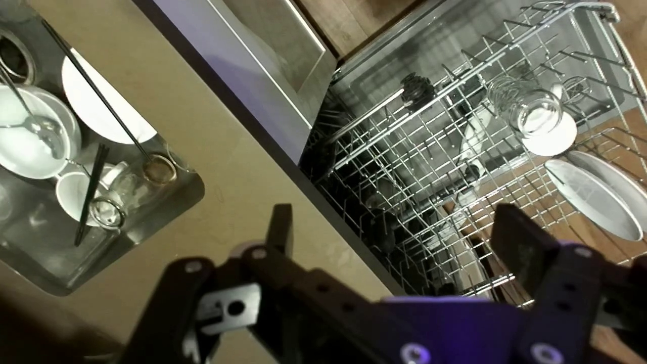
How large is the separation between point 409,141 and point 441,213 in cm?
22.4

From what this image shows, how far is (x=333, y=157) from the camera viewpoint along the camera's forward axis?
26.02 inches

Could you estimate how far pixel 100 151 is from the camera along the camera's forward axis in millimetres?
545

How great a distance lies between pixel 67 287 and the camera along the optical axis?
63.4cm

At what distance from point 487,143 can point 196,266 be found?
78.4 cm

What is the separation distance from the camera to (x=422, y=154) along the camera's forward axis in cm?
82.8

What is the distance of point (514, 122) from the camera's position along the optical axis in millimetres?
608

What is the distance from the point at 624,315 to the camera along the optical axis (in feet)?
0.371

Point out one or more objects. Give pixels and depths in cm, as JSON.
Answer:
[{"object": "steel sink", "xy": [45, 257], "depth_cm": 63.2}]

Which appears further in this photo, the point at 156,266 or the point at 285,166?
the point at 156,266

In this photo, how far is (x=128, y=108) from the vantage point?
20.25 inches

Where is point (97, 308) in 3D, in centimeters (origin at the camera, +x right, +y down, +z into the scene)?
(-38.7, 21.4, 62.9)

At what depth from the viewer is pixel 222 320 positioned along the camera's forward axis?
0.113 meters

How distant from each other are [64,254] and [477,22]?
1084 millimetres

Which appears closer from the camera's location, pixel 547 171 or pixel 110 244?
pixel 110 244

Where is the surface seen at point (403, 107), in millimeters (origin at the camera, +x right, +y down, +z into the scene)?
(155, -150, 742)

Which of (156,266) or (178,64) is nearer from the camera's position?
(178,64)

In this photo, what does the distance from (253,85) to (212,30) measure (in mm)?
93
